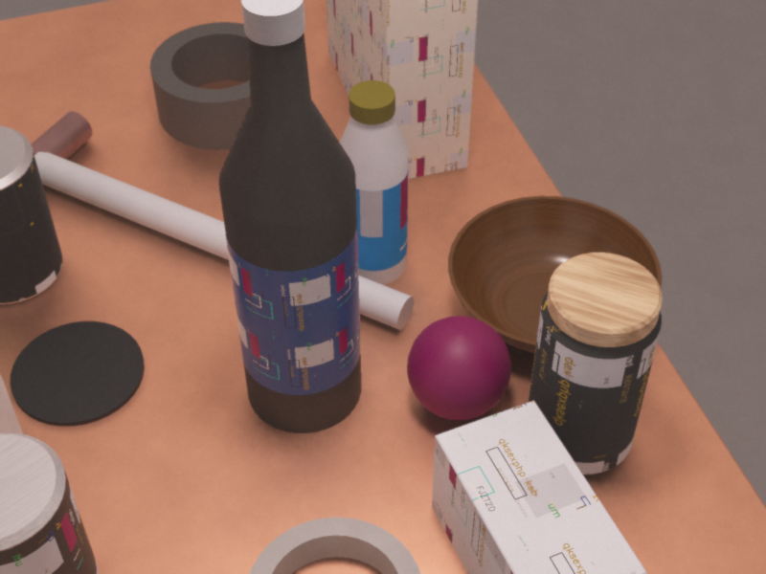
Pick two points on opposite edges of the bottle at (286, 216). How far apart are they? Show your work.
Physical size ≈ 7.4 cm
Edges: (223, 218), (356, 214)
Apparent size = √((356 − 223)² + (218 − 214)²) = 133 px
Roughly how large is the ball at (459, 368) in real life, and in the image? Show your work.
Physical size ≈ 6.5 cm
Edges: (459, 316), (459, 419)
Apparent size = 419 − 316 = 103 px
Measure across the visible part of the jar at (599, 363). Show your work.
Physical size ≈ 6.7 cm
Edges: (535, 348), (649, 376)
Apparent size = √((649 − 535)² + (376 − 348)²) = 117 px
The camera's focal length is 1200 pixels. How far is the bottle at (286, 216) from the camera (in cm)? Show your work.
Distance from the camera = focal length × physical size / apparent size = 1200 × 7.4 / 133 = 66.8 cm
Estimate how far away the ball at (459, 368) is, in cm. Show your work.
Distance from the camera = focal length × physical size / apparent size = 1200 × 6.5 / 103 = 75.7 cm
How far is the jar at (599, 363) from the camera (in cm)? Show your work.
Distance from the camera = focal length × physical size / apparent size = 1200 × 6.7 / 117 = 68.7 cm
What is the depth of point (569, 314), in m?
0.658
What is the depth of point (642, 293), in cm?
66.9
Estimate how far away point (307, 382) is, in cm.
73.5
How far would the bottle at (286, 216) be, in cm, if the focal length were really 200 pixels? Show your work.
Distance from the camera = focal length × physical size / apparent size = 200 × 7.4 / 133 = 11.1 cm
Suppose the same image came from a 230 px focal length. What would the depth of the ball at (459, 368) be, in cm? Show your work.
Distance from the camera = focal length × physical size / apparent size = 230 × 6.5 / 103 = 14.5 cm
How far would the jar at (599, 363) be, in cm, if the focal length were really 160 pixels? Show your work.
Distance from the camera = focal length × physical size / apparent size = 160 × 6.7 / 117 = 9.2 cm
